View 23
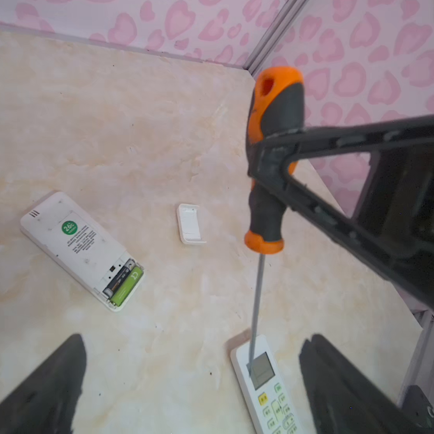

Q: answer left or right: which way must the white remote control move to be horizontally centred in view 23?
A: right
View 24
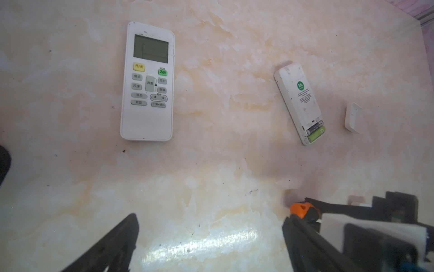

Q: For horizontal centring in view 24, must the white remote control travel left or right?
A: left
